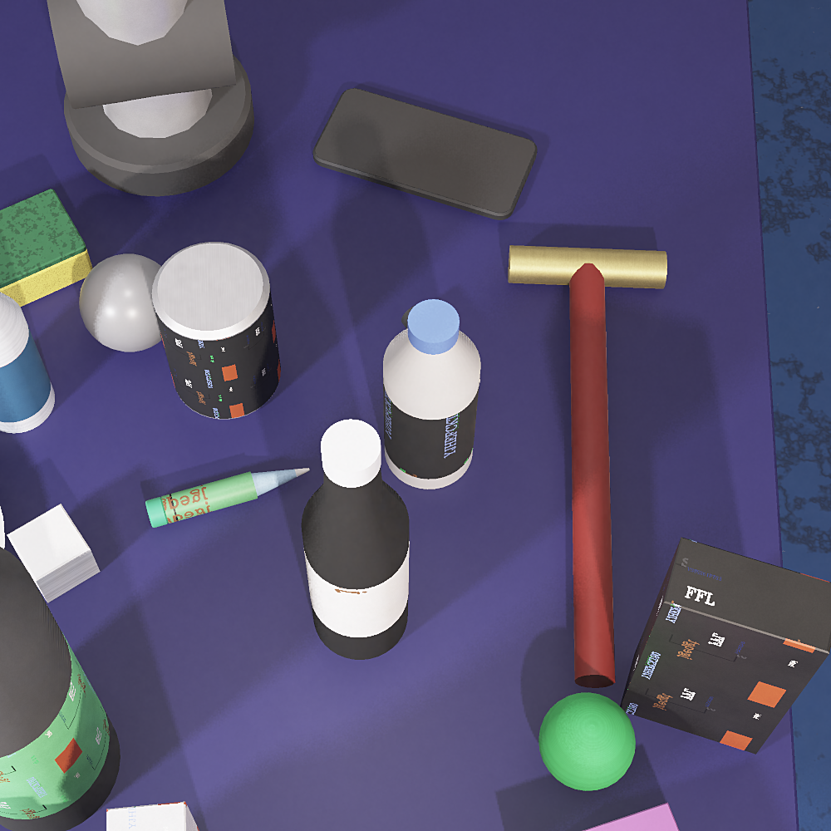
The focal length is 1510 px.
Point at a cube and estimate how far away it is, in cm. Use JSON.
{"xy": [54, 553], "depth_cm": 93.3}
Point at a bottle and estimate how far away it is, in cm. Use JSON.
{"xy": [430, 398], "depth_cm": 89.7}
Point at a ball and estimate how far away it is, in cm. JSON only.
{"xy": [121, 302], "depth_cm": 99.4}
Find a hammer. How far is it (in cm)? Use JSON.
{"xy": [590, 428], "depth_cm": 99.3}
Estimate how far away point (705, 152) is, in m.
1.138
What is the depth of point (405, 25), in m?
1.196
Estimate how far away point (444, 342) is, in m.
0.867
